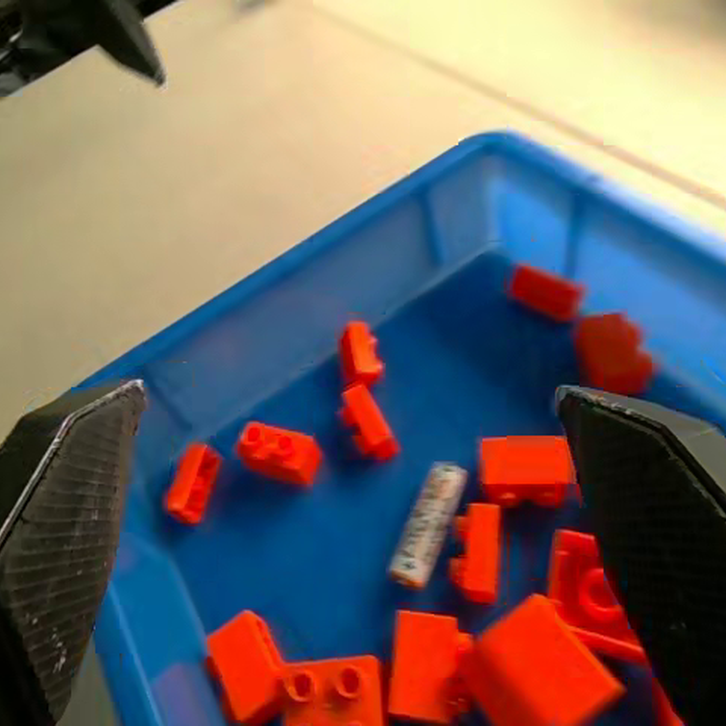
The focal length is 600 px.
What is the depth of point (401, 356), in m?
0.26
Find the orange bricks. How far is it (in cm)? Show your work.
Position in the image: (279, 451)
Edge pixels: (238, 444), (319, 464)
Size in pixels = sqrt((319 - 238)**2 + (464 - 444)**2) = 83 px
Physical size ~ 3.4 cm
Depth = focal length * physical size / size in pixels = 600 * 3.4 / 83 = 24.6 cm
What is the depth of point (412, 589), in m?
0.21
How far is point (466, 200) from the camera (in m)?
0.27
